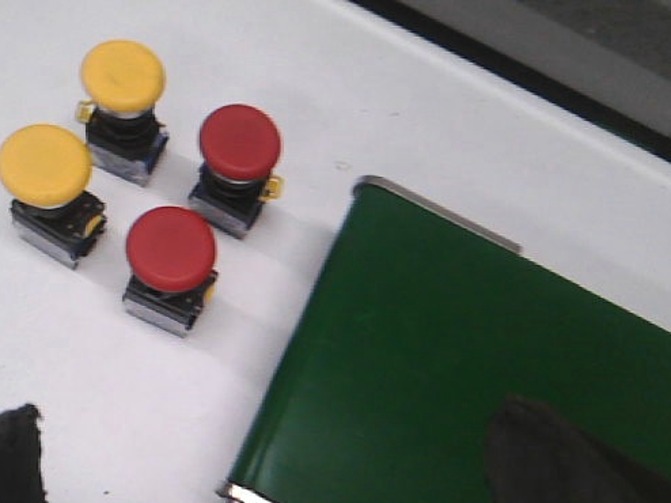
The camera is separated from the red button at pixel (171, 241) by 28 centimeters.
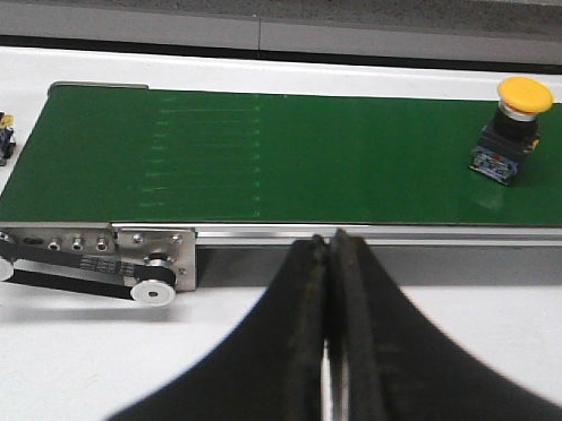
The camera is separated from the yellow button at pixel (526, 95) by 39 centimeters.
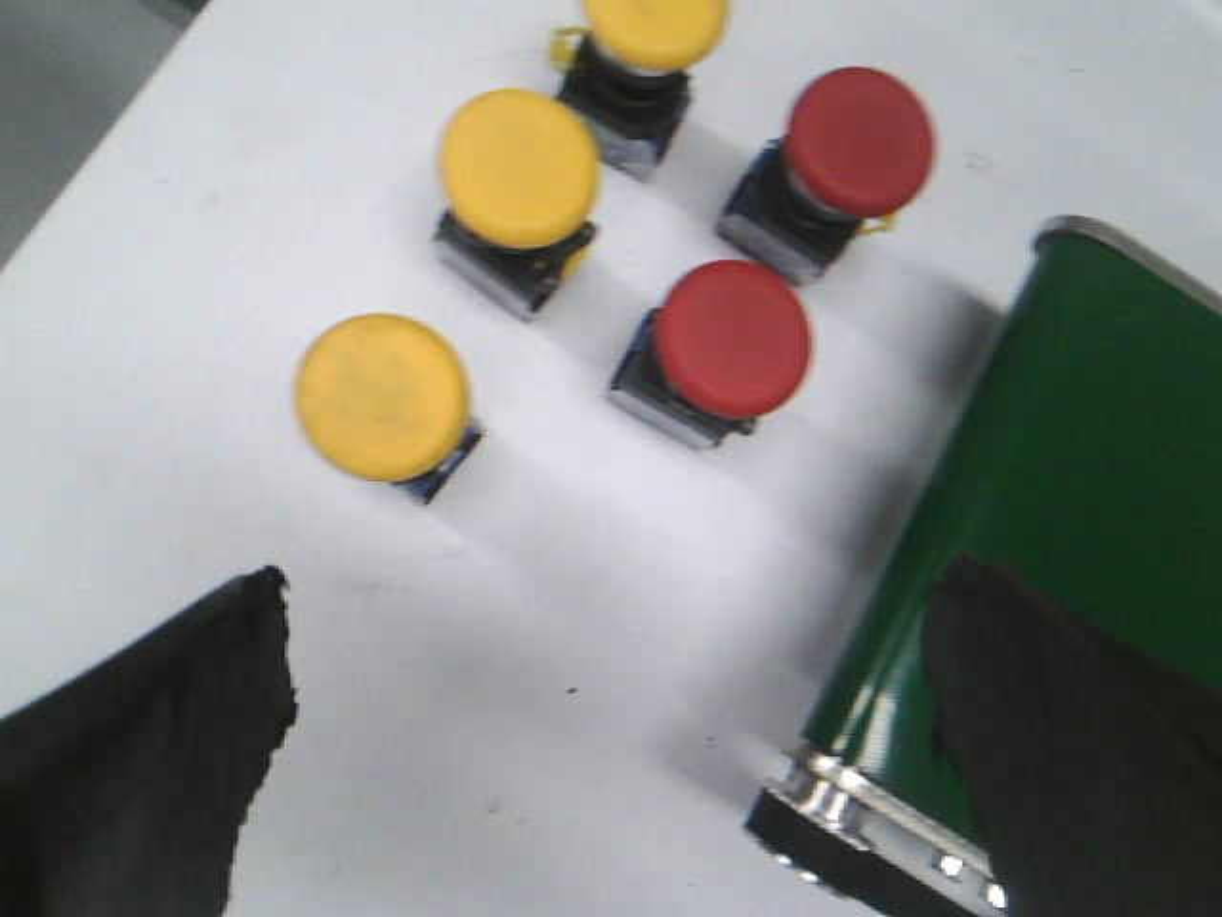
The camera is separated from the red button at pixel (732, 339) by 22 centimeters.
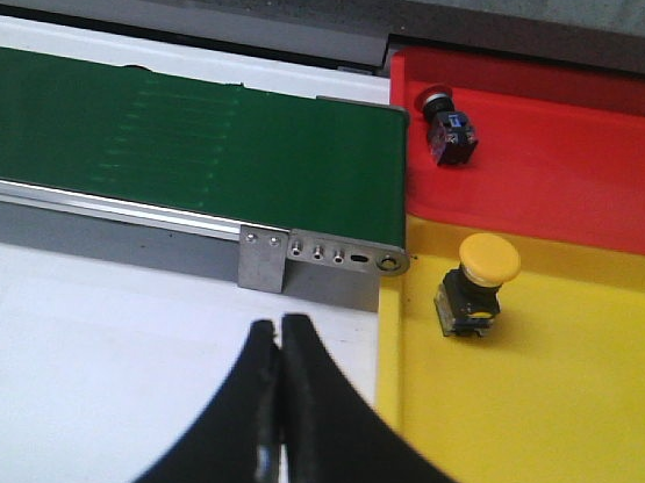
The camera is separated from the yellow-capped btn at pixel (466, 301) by 38 centimeters.
